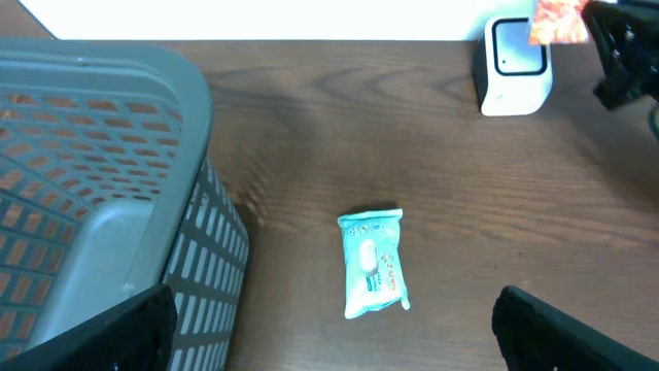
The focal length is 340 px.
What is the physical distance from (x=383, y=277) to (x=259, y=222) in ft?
0.614

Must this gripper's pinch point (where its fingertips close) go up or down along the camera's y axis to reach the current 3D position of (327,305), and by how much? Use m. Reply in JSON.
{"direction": "down", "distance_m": 0.115}

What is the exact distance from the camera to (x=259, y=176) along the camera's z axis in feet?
1.630

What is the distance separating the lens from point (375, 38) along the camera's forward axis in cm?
59.0

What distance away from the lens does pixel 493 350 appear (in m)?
0.388

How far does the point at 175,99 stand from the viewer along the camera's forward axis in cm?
21.2

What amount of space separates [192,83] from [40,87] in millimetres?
142

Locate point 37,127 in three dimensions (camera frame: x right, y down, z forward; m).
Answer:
(-0.270, -0.055, 0.303)

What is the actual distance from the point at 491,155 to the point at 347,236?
24.8cm

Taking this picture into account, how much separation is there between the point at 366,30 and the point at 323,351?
505 mm

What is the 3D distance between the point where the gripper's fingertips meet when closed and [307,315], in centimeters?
34.6

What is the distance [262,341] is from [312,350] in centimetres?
6.3

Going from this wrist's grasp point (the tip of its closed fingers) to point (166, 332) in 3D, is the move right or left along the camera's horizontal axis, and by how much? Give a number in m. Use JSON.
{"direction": "left", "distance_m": 0.046}

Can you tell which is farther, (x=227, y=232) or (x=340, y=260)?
(x=340, y=260)

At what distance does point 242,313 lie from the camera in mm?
422

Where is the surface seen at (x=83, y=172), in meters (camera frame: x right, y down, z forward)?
(-0.285, -0.016, 0.381)

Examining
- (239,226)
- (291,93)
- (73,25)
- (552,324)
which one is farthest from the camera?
(73,25)

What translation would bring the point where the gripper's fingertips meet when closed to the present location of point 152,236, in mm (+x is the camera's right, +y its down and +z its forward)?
(-91, -8, 75)

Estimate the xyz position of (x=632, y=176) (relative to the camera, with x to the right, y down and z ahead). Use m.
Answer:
(0.420, -0.014, 0.462)

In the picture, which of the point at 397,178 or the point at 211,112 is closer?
the point at 211,112

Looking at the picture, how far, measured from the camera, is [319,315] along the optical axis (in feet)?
1.361

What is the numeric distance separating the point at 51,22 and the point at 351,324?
749 millimetres

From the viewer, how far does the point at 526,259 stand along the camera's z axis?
1.399ft

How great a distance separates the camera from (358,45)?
0.587 m

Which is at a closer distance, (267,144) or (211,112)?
(211,112)

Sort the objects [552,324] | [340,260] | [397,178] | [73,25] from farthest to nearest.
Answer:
1. [73,25]
2. [397,178]
3. [340,260]
4. [552,324]

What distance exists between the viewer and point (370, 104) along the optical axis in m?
0.536
